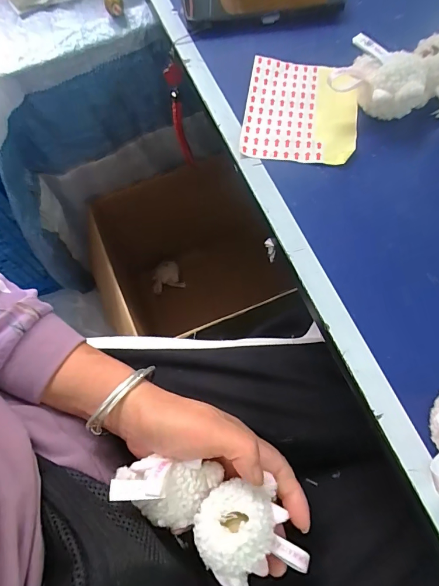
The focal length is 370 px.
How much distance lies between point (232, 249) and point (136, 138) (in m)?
0.309

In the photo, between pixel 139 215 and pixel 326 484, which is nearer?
pixel 326 484

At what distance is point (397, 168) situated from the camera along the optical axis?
1.036 ft

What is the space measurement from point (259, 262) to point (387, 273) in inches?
20.53

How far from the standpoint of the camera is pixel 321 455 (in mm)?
333

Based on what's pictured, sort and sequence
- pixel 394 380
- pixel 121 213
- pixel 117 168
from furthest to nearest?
pixel 121 213
pixel 117 168
pixel 394 380

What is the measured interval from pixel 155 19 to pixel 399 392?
49.1cm

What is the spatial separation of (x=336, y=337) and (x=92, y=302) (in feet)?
1.714

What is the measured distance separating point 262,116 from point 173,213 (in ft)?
1.241

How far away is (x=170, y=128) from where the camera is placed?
55.1 centimetres

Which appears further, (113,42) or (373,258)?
(113,42)

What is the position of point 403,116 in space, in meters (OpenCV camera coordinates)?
(0.162, -0.155, 0.326)

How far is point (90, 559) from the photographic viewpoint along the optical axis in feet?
0.706

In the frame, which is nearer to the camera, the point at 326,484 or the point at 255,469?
the point at 255,469

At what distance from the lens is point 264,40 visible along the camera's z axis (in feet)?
1.270

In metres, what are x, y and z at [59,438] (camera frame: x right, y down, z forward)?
(-0.127, 0.116, 0.294)

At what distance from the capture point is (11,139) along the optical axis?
18.35 inches

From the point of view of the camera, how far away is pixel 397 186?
0.307 metres

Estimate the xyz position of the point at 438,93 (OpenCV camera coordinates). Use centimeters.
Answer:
(18.8, -17.1, 31.7)

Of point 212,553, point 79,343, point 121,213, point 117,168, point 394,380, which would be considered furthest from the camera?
point 121,213

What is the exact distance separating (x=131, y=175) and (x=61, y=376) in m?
0.401

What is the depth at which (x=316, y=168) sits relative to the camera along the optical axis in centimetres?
31.5

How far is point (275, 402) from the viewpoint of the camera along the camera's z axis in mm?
327
